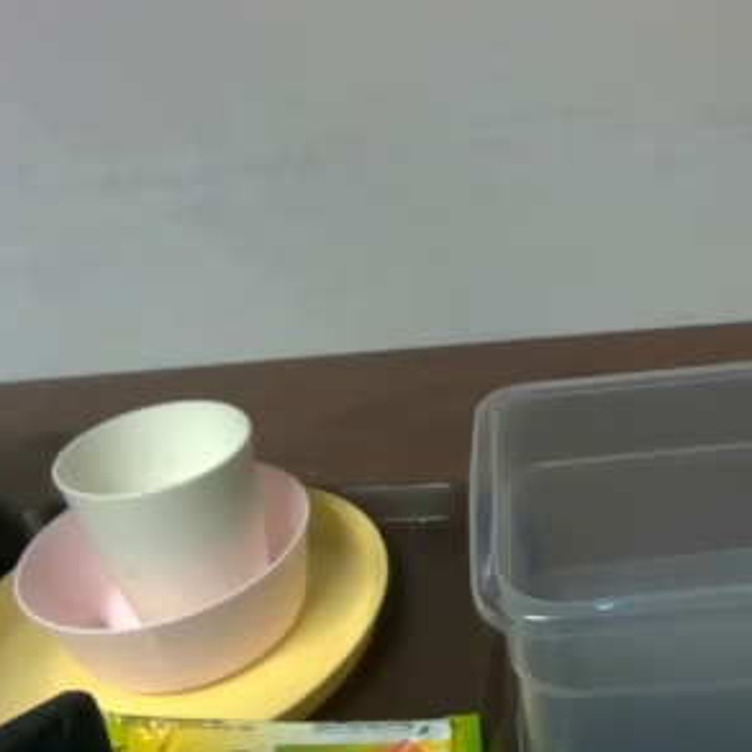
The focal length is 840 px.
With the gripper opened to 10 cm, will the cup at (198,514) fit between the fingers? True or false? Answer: true
